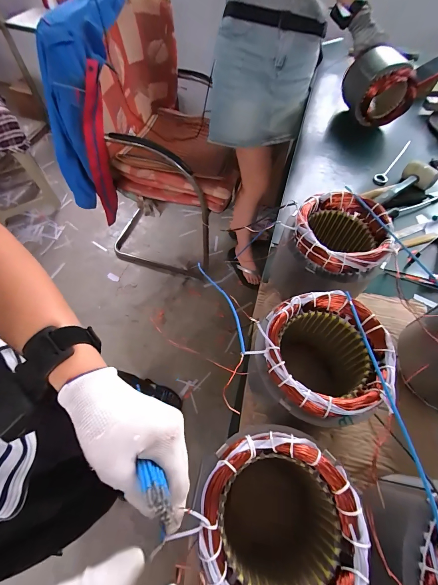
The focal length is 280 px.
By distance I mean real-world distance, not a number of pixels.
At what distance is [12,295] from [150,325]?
1.078 metres

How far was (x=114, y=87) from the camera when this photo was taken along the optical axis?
3.153ft

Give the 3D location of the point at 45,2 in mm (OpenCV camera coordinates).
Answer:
(-1015, -1694, 1626)

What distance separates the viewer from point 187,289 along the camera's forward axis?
144.4 cm

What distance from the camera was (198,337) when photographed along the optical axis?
4.347ft

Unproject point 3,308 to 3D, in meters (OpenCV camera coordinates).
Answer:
(-0.203, 0.015, 0.262)

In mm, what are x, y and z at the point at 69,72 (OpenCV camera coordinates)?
(-434, -640, 809)

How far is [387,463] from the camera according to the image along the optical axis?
38.6cm

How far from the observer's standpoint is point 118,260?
60.40 inches

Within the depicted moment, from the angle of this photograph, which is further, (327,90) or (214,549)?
(327,90)

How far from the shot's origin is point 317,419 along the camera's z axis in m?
0.299

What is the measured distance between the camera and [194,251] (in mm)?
1544

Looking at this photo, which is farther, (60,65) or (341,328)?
(60,65)

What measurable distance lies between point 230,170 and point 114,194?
1.512 feet

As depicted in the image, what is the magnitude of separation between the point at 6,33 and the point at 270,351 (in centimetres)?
237.0

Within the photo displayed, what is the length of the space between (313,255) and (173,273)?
1172mm

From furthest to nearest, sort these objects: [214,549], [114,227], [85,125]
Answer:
[114,227] > [85,125] > [214,549]

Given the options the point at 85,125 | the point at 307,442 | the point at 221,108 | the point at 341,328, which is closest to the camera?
the point at 307,442

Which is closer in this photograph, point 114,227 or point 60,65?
point 60,65

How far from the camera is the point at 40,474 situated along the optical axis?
1.387ft

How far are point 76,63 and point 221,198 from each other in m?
0.570

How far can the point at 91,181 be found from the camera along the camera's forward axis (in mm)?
1100

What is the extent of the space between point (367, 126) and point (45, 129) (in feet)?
7.706
